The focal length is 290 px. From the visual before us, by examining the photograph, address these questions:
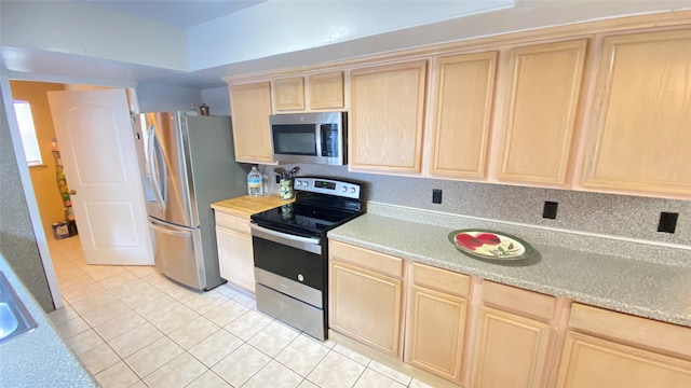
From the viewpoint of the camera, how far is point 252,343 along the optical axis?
87.1 inches

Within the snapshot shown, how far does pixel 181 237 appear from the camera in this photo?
2.74m

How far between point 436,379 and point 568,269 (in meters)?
1.02

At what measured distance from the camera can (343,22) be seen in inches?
62.1

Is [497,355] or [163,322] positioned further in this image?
[163,322]

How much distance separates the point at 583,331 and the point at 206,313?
2.66 meters

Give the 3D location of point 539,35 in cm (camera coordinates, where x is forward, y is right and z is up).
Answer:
(139, 93, 77)

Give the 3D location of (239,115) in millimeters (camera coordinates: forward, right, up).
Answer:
(2703, -993, 731)

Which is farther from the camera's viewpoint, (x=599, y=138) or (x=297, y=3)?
(x=297, y=3)

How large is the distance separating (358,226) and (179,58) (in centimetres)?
193

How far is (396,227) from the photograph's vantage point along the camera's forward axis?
2094 mm

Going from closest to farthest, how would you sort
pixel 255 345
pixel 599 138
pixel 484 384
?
1. pixel 599 138
2. pixel 484 384
3. pixel 255 345

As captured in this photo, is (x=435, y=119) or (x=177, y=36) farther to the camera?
(x=177, y=36)

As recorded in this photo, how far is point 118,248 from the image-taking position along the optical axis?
11.1ft

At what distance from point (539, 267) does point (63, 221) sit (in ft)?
19.5

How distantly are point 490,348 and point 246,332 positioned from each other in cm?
178

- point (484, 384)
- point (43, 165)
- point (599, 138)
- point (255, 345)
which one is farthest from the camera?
point (43, 165)

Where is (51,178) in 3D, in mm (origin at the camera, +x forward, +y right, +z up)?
(4152, -4221, 225)

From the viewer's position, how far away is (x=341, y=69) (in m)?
2.04

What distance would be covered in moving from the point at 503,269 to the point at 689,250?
0.94m

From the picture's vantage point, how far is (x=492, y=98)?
1.59 m

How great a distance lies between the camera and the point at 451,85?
168cm

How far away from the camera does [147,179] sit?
9.23ft
